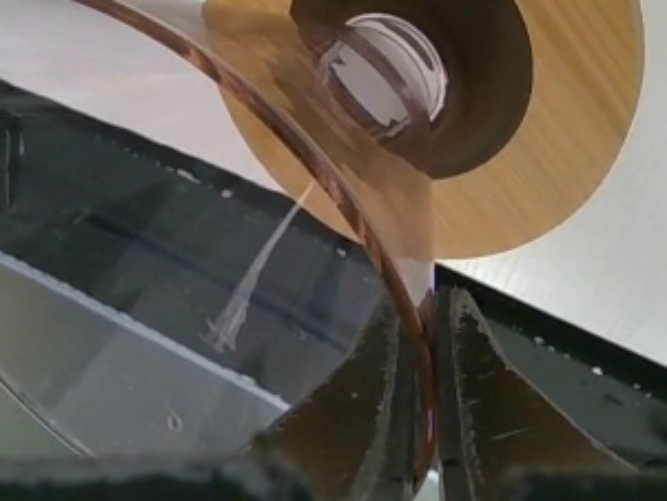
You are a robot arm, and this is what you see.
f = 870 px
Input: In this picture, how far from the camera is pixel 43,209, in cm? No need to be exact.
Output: around 20 centimetres
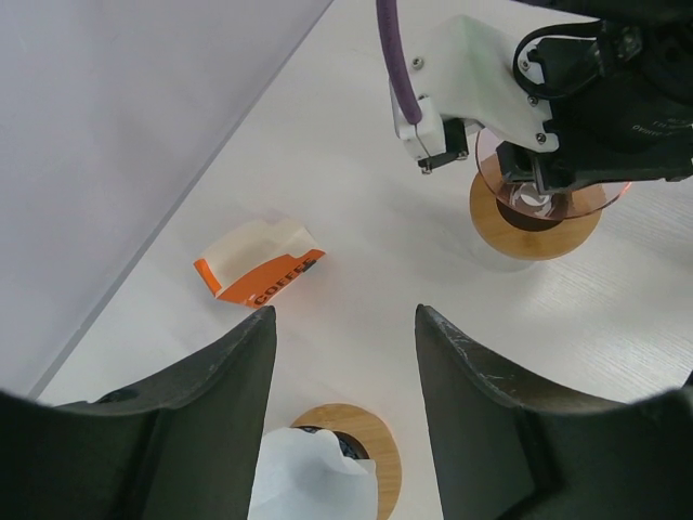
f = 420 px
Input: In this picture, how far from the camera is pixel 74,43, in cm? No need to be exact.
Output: around 45 centimetres
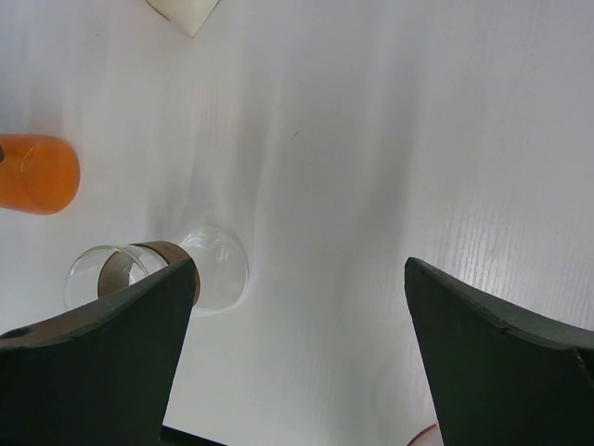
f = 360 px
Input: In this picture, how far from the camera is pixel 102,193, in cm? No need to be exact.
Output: around 40 centimetres
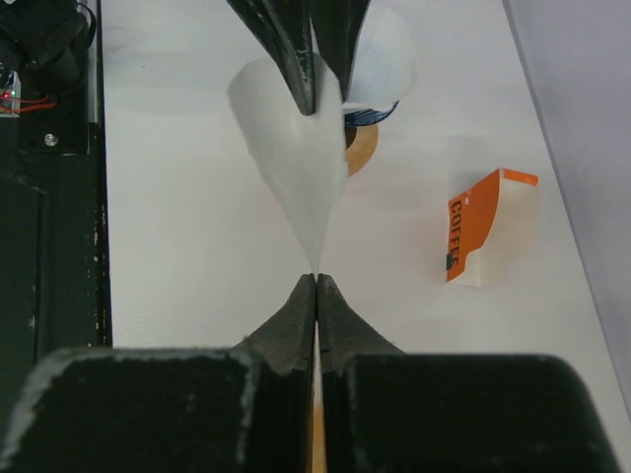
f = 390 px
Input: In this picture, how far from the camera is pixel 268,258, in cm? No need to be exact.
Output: around 50 centimetres
